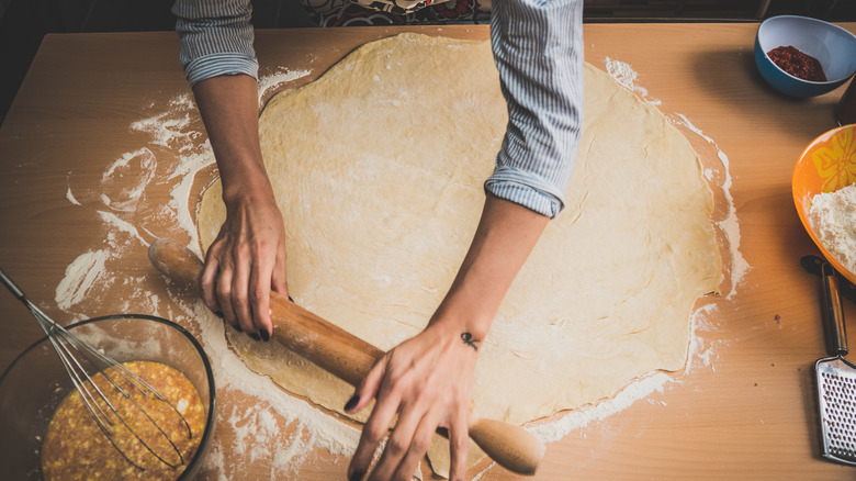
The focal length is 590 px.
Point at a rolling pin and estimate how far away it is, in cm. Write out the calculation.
Position in the image: (349, 358)
Endpoints: (151, 246), (540, 460)
Size in the image = √((540 − 151)² + (460 − 246)²) = 444 px
Actual size ≈ 40.7 cm
Distance = focal length × actual size / size in the image = 590 × 40.7 / 444 = 54.1 cm
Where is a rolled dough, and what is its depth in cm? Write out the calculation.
Position in the image: (421, 219)
Endpoints: (215, 183), (716, 289)
Size in the image = √((716 − 215)² + (289 − 183)²) = 512 px
Actual size ≈ 59.0 cm
Distance = focal length × actual size / size in the image = 590 × 59.0 / 512 = 68.0 cm
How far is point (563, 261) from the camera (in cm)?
66.2
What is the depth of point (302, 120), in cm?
75.9
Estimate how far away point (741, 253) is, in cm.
68.2
